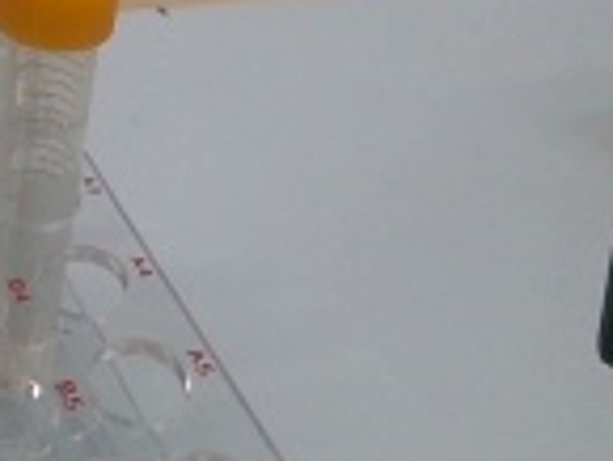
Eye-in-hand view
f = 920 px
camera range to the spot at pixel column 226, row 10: 0.402 m.
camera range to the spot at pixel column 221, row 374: 0.157 m.
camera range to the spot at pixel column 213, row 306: 0.266 m.
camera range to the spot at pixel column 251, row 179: 0.316 m.
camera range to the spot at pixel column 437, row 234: 0.322 m.
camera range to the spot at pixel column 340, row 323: 0.276 m.
